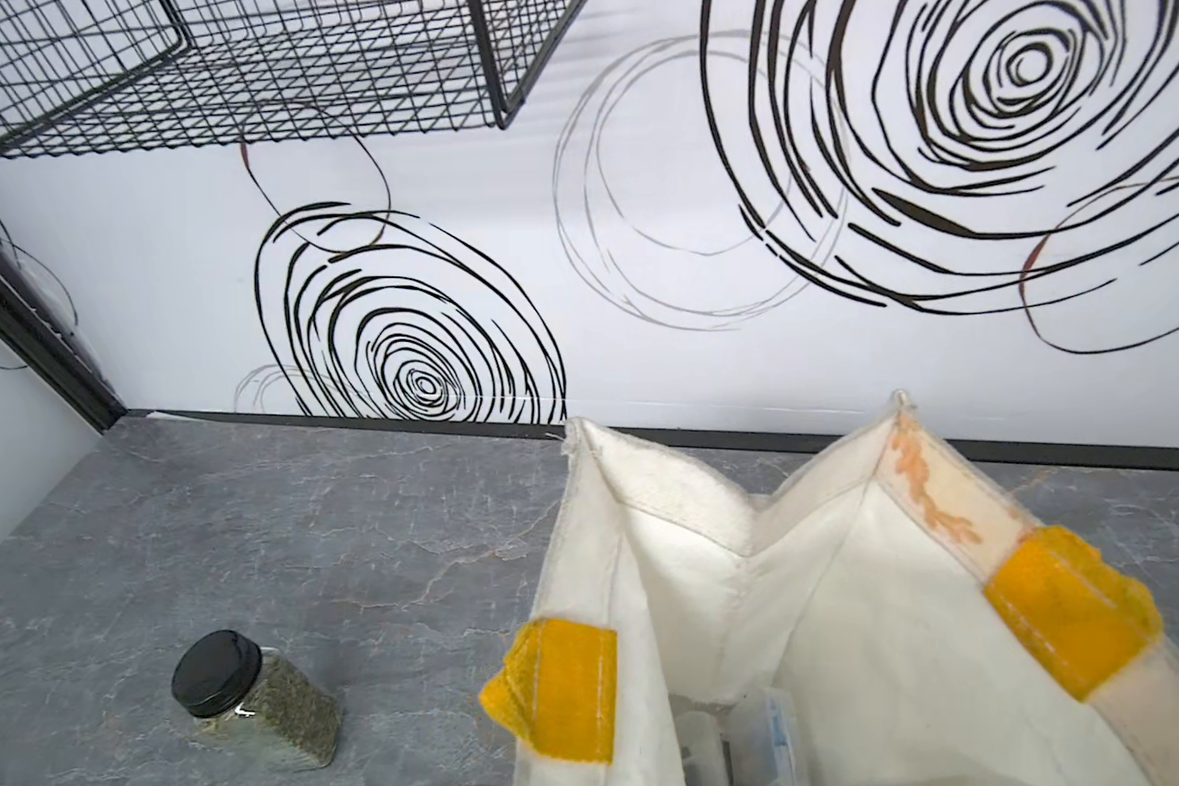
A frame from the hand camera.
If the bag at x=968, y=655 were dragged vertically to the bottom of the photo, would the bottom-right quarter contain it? yes
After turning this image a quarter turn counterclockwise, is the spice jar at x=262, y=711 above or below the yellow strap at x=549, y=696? below
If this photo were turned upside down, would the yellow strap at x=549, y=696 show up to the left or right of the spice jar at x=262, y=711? left
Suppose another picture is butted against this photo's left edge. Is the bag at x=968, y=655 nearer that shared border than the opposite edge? no
